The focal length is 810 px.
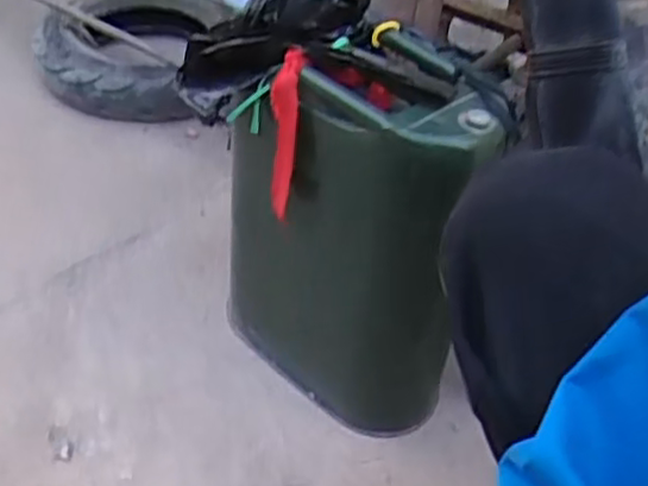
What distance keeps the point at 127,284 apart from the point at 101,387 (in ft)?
0.507

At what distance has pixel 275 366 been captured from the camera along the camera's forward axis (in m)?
0.881

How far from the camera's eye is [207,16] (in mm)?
1402

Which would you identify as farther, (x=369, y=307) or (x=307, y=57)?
(x=369, y=307)

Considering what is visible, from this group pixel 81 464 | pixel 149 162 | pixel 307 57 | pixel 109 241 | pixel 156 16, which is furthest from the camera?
pixel 156 16

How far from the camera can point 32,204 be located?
1034 mm

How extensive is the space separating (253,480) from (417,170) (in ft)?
1.196

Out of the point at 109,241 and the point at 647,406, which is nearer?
the point at 647,406

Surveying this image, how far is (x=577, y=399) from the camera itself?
393 mm

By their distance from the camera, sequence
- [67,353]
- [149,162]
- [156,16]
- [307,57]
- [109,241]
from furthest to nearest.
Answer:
[156,16] → [149,162] → [109,241] → [67,353] → [307,57]

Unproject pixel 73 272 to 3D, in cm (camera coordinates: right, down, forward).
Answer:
(-29.3, 3.4, 96.3)

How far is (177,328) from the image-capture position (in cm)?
91.8

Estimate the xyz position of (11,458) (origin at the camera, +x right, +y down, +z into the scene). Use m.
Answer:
(-0.292, 0.201, 0.776)

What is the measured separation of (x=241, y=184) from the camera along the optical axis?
29.14 inches

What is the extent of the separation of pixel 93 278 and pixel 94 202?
13.6cm

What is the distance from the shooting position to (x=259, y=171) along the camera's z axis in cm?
72.0

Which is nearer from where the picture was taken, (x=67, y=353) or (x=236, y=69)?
(x=236, y=69)

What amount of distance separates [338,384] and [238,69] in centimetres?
33.4

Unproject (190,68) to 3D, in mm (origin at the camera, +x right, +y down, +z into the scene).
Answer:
(-115, -151, 699)

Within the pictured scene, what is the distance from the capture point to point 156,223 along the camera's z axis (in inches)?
41.63

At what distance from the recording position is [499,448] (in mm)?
453

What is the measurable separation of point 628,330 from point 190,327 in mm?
618

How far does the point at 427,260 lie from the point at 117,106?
71.8 centimetres
